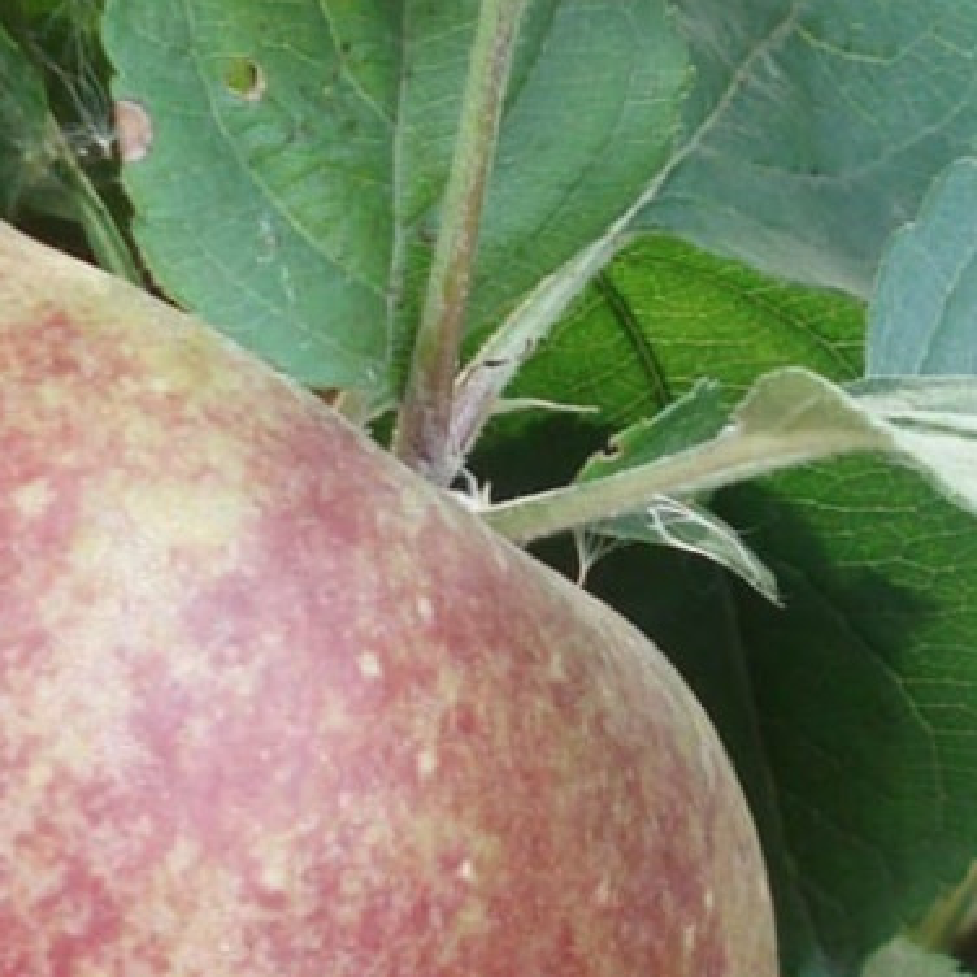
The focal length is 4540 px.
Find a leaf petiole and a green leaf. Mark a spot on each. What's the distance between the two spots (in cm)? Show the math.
Leaf petiole: pixel (461, 240), depth: about 23.3 cm
Green leaf: pixel (850, 632), depth: about 26.6 cm
Difference across the image: about 3.2 cm
Depth difference = 26.6 - 23.3 = 3.3 cm
Total distance = sqrt(difference across the image^2 + depth difference^2) = sqrt(3.2^2 + 3.3^2) = 4.6 cm
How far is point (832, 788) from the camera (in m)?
0.272
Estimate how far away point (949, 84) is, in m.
0.272
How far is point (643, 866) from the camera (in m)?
0.223
